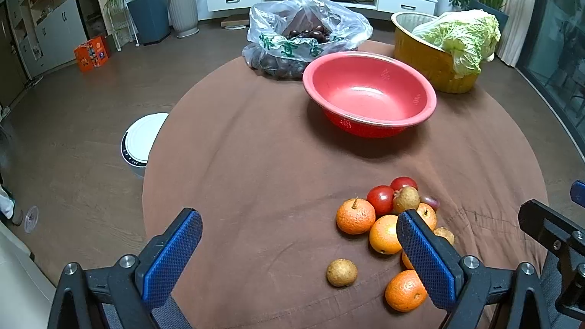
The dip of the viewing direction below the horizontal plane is 52°.
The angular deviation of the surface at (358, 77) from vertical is 34°.
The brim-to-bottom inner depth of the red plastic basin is 5.5cm.
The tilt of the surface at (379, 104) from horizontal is 1°.
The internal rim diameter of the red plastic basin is 18.1cm.
